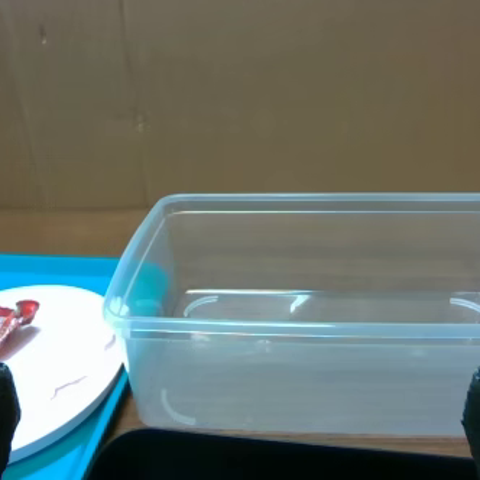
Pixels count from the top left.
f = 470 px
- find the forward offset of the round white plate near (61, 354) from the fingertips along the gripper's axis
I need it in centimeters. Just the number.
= 21.3
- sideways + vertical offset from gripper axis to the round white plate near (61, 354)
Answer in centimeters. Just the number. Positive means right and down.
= (-13.9, 17.7)
